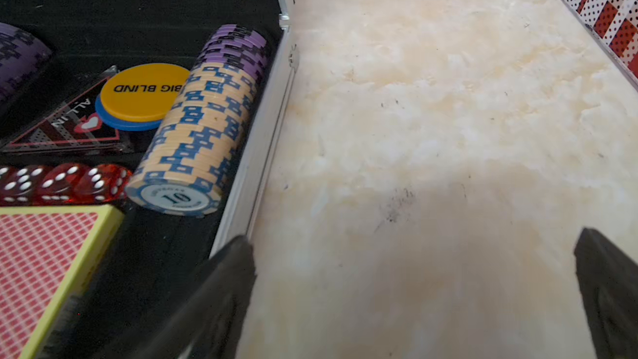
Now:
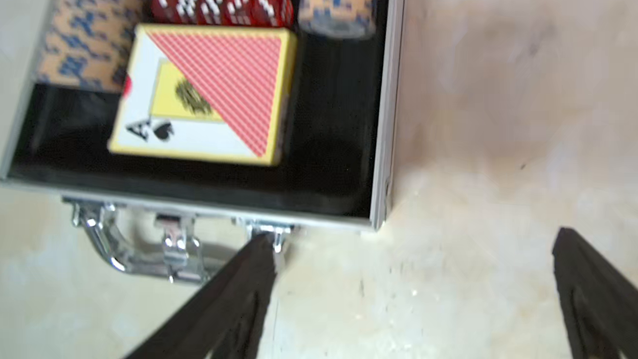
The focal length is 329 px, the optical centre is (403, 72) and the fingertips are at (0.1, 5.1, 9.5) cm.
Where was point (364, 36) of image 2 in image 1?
[208, 209]
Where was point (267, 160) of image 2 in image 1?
out of view
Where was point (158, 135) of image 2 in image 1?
out of view
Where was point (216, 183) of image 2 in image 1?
out of view
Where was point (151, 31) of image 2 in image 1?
out of view
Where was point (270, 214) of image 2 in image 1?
out of view
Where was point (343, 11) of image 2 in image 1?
[181, 175]
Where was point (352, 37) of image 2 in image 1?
[194, 211]
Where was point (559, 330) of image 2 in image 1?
out of view
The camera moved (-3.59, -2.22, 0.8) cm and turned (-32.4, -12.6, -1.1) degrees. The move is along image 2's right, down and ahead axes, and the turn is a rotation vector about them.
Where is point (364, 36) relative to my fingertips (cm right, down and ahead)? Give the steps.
Same point in image 1: (208, 209)
Lens distortion: small
Without the rotation = (208, 209) rotated by (32.4, 12.6, 1.1) degrees = (304, 9)
Disparity in x = 304 − 364 = -60 px
Pixels from centre = 304 − 403 = -99 px
Depth = (focal length × move right − pixels from centre × move ahead) / disparity = (329 × (-3.59) − (-99) × 0.8) / (-60) = (-1181.11 − (-79.2)) / (-60) = -1101.91 / (-60) = 18.4 cm
Right of the camera ≈ -2.1 cm
Down from the camera ≈ -1.8 cm
From the fingertips = (right, down, depth) − fingertips = (-2.1, -1.8, 18.4) − (0.1, 5.1, 9.5) = (-2.2, -6.9, 8.9) cm
Would closing now pinch that exact spot? no
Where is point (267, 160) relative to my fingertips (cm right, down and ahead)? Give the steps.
Same point in image 1: out of view, so can't triangulate
Estimated depth ≈ 16.2 cm
Right of the camera ≈ -6.7 cm
Down from the camera ≈ 4.1 cm
From the fingertips = (right, down, depth) − fingertips = (-6.7, 4.1, 16.2) − (0.1, 5.1, 9.5) = (-6.8, -1.0, 6.7) cm
Would closing now pinch that exact spot? no
